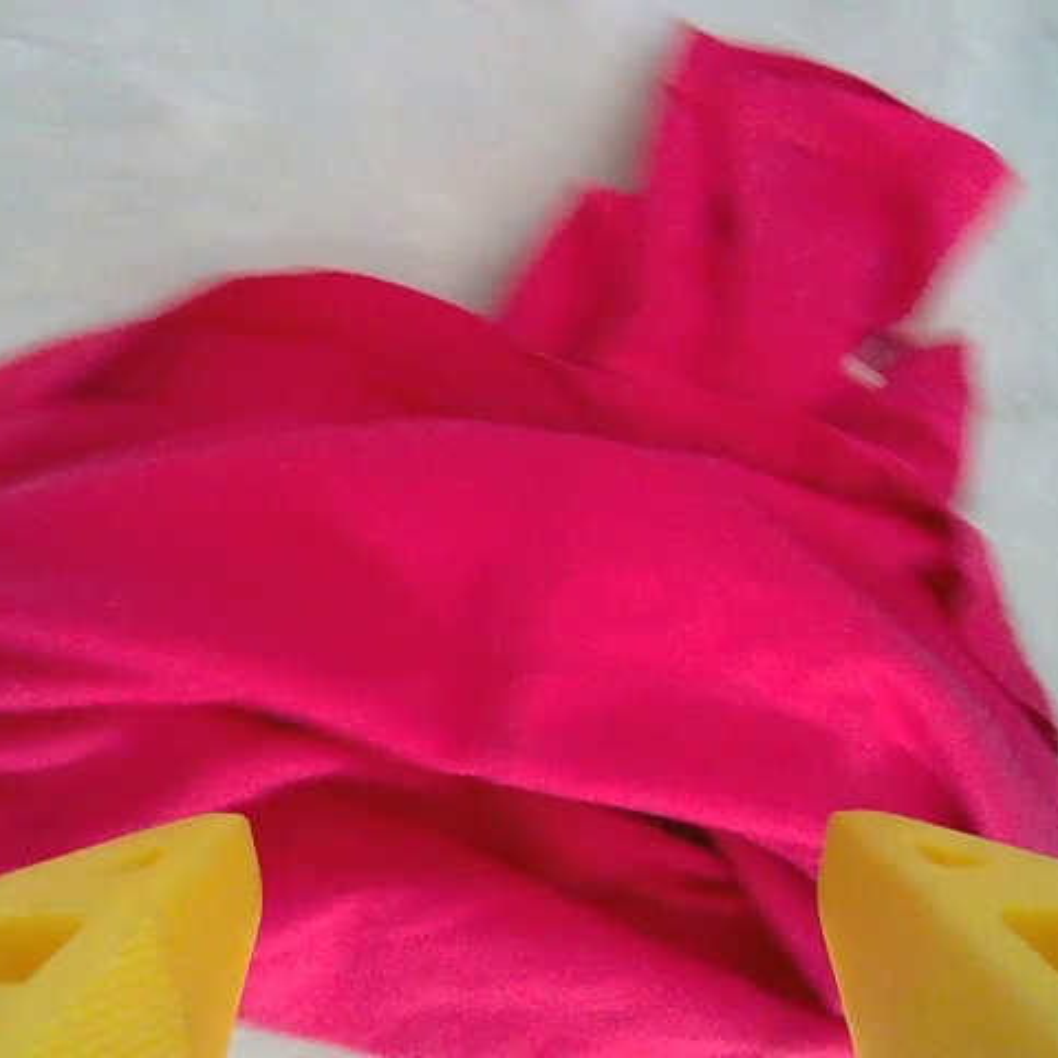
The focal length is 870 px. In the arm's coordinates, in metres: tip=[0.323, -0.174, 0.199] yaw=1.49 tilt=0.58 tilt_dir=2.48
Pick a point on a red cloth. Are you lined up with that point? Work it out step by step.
Red cloth: pixel (501, 640)
Where the gripper would land: (362, 689)
Error right in the image ≈ 0.034 m
Error up in the image ≈ 0.011 m
Image right, in the arm's axes = (cos(yaw), sin(yaw)) = (cos(1.49), sin(1.49)) = (0.081, 0.997)
Image up, in the arm's axes = (-sin(yaw), cos(yaw)) = (-0.997, 0.081)
Move = error right · image right + error up · image up = 0.034 · (0.081, 0.997) + 0.011 · (-0.997, 0.081) = (-0.008, 0.035) m
Goal = tip + move = (0.323, -0.174) + (-0.008, 0.035) = (0.315, -0.139) m
Distance to move = √((-0.008)² + 0.035²) = 0.036 m
Lined up (within 0.02 m)? 0.036 ≥ 0.02, so no
